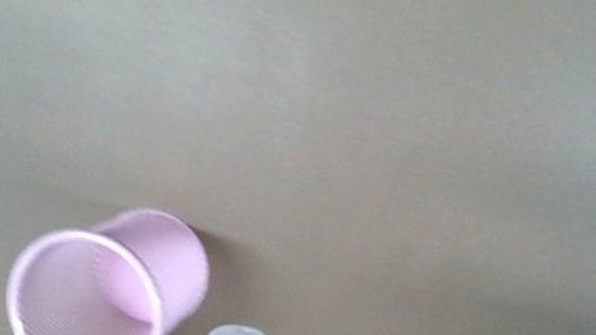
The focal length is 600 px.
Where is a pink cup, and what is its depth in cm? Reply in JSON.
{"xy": [95, 297], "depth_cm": 40.1}
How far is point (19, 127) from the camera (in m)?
0.41
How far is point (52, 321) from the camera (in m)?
0.35
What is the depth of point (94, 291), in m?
0.40
